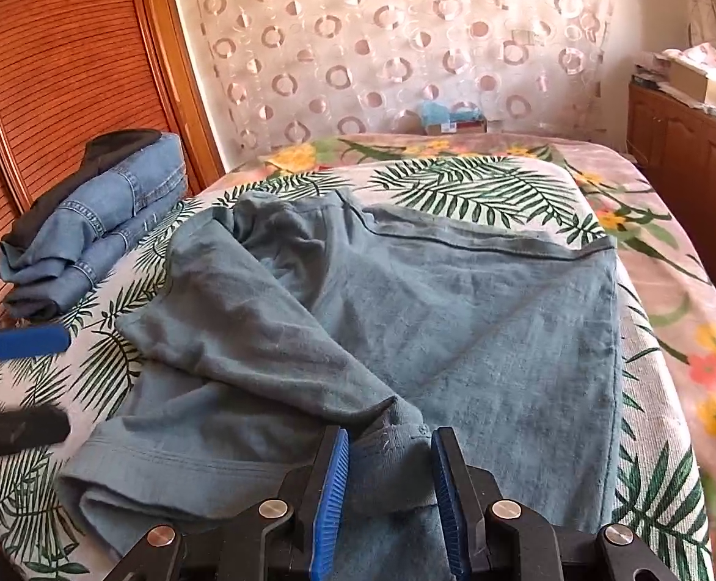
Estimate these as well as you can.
**Question:** The spot at (x=466, y=188) closer than the spot at (x=151, y=146)?
**Answer:** Yep

**Question:** What distance is there between the spot at (x=666, y=282) and the spot at (x=81, y=423) in centimetres?
**Answer:** 80.9 centimetres

**Question:** Depth estimate for the spot at (x=121, y=100), please. Give it in centimetres.
**Answer:** 94.1 centimetres

**Question:** Where along the depth axis is the spot at (x=81, y=423), counting from the camera in centimetres?
**Answer:** 18.0 centimetres

**Question:** Which of the two, the spot at (x=633, y=490) or the spot at (x=666, y=282), is further from the camera?
**Answer:** The spot at (x=666, y=282)

**Question:** What is the distance between the camera and the spot at (x=621, y=509) in centimetres?
**Answer:** 9.4 centimetres

**Question:** I need the actual distance from the spot at (x=121, y=100) to the spot at (x=621, y=509), not the on-screen one. Give it in centimetres.
**Answer:** 141.4 centimetres

